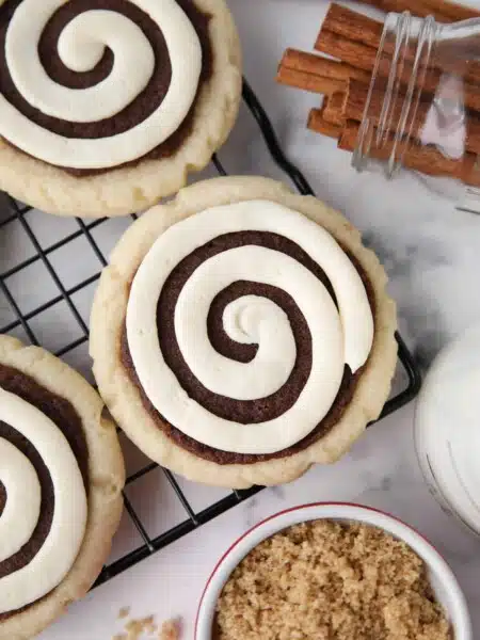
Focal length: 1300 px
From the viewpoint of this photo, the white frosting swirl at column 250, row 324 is 15.4 in away.
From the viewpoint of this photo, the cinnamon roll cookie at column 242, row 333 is 15.4 in away.
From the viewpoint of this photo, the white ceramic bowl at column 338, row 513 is 15.4 in away.
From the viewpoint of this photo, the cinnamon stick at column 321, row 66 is 16.2 in away.
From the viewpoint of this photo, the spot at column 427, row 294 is 17.1 in away.
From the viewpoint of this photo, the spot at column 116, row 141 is 15.7 in away.
